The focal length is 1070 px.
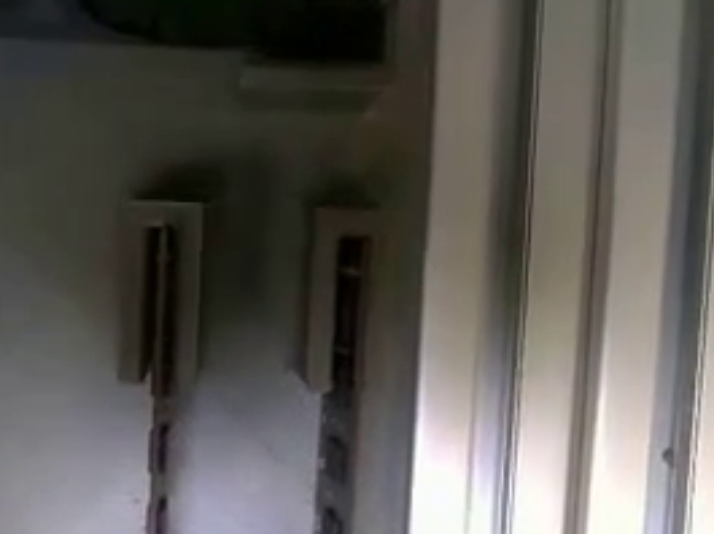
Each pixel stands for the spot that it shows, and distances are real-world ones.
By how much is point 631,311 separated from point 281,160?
0.08m

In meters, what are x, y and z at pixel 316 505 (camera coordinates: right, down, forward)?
(-0.009, 0.051, 0.226)

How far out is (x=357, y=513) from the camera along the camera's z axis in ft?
0.74

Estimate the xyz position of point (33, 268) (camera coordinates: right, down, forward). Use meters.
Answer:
(-0.067, 0.000, 0.214)

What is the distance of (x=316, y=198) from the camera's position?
0.22 m

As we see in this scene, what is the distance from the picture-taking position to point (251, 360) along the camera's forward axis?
22.1 cm

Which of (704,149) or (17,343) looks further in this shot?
(704,149)

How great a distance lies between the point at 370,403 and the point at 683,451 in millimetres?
72

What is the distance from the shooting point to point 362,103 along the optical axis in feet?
0.73

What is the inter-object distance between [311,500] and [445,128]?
0.08 metres

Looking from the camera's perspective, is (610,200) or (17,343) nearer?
(17,343)

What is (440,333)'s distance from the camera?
9.13 inches

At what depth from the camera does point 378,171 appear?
0.22m

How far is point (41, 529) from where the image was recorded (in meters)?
0.22

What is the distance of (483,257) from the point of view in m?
0.23

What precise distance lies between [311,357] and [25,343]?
0.06 m

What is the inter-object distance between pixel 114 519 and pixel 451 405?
0.08 m

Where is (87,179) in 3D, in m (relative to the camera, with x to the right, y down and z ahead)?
(-0.055, -0.018, 0.214)

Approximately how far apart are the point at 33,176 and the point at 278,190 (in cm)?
5.0

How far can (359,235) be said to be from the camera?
202 millimetres
